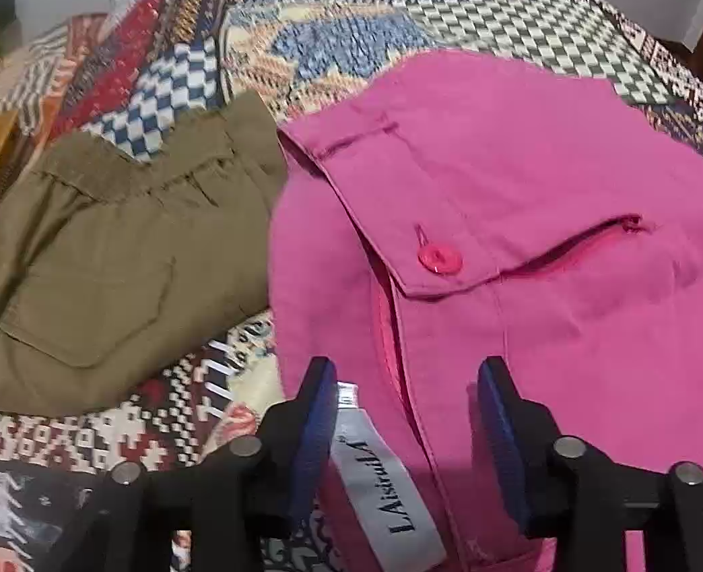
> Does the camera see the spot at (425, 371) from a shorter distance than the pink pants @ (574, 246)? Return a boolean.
true
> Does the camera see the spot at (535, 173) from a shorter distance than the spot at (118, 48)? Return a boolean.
true
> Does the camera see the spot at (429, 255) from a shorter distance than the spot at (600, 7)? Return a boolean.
true
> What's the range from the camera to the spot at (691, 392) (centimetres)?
13 centimeters
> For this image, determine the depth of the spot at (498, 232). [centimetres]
16 centimeters
